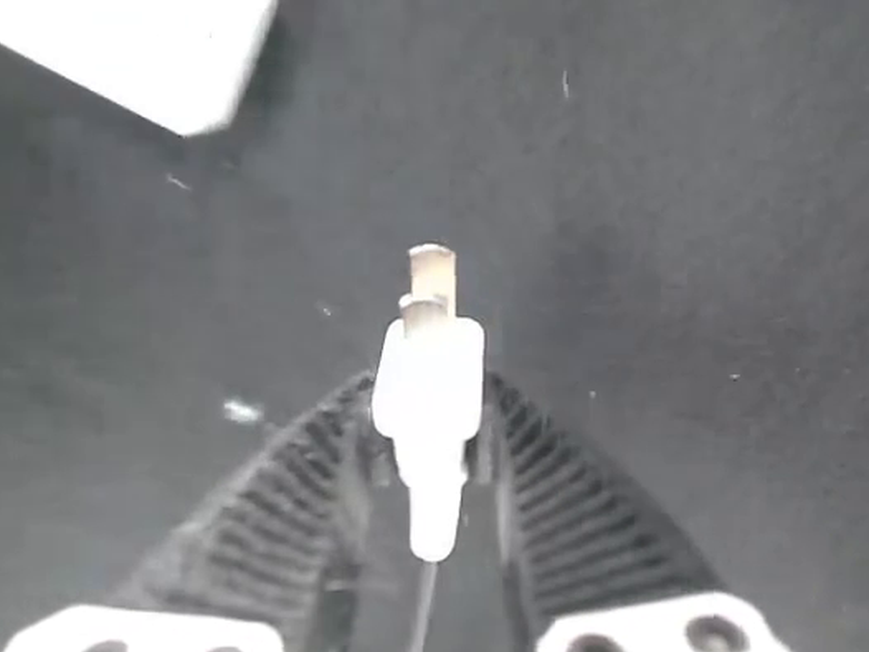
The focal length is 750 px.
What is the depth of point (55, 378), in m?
0.158
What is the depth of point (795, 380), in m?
0.170
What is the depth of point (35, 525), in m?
0.168
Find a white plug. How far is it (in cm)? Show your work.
Pixel: (430, 375)
Edge pixels: (373, 391), (480, 413)
Size in pixels = sqrt((480 - 373)**2 + (413 - 391)**2) = 109 px
Physical size ~ 1.7 cm
Distance = focal length * physical size / size in pixels = 750 * 1.7 / 109 = 11.7 cm
